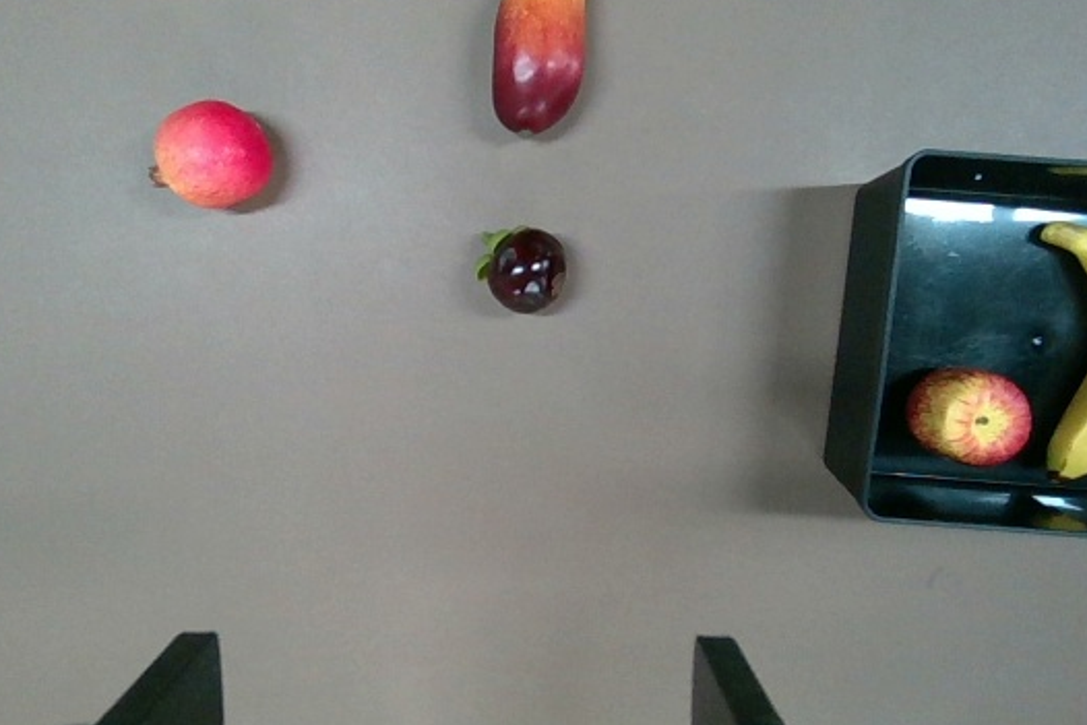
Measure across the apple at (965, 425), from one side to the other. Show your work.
True size ≈ 6.7 cm
Edge pixels: (954, 459), (984, 369)
Size in pixels = √((984 − 954)² + (459 − 369)²) = 95 px
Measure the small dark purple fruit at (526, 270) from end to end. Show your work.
True size ≈ 6.4 cm
Edge pixels: (478, 270), (565, 270)
Size in pixels = 565 − 478 = 87 px
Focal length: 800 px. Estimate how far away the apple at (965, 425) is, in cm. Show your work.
Distance from the camera = focal length × true size / size in pixels = 800 × 6.7 / 95 = 56.4 cm
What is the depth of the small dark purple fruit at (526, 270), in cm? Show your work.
Distance from the camera = focal length × true size / size in pixels = 800 × 6.4 / 87 = 58.9 cm
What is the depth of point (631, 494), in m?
0.640
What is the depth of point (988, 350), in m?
0.611
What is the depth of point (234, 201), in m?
0.582
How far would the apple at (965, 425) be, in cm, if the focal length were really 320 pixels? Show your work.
Distance from the camera = focal length × true size / size in pixels = 320 × 6.7 / 95 = 22.6 cm
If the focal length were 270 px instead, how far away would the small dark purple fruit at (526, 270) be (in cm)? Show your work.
Distance from the camera = focal length × true size / size in pixels = 270 × 6.4 / 87 = 19.9 cm
